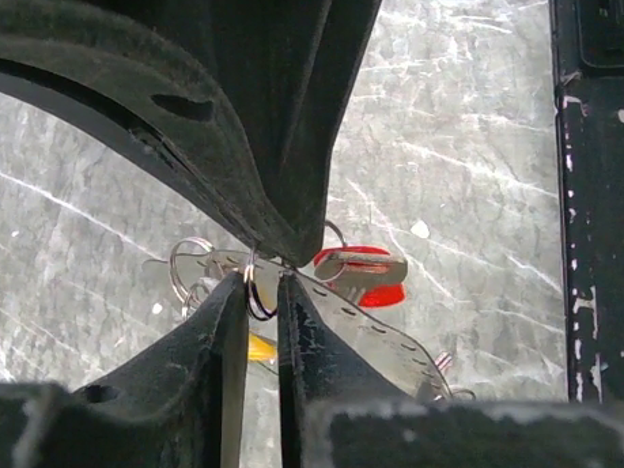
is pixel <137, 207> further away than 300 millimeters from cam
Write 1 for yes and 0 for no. 1
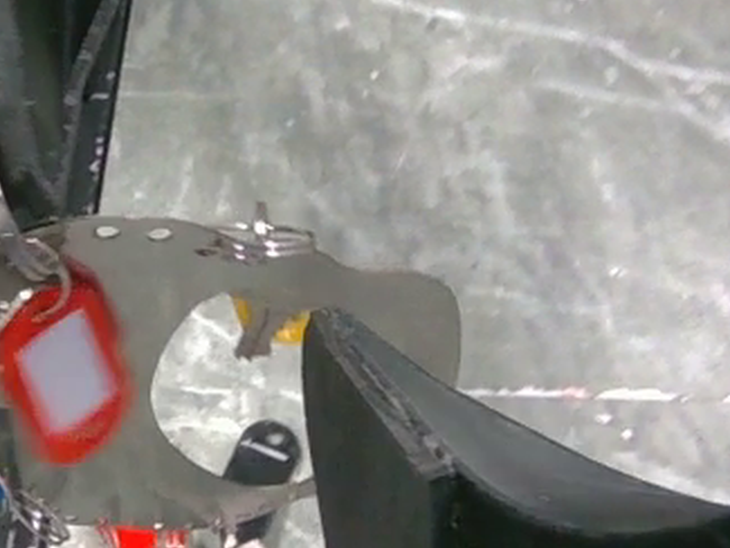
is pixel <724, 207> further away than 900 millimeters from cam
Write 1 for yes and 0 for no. 0
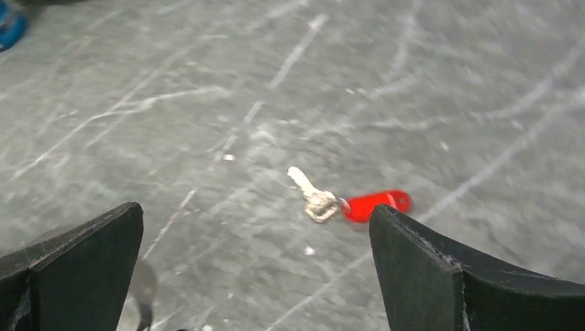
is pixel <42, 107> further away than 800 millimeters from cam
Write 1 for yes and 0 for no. 0
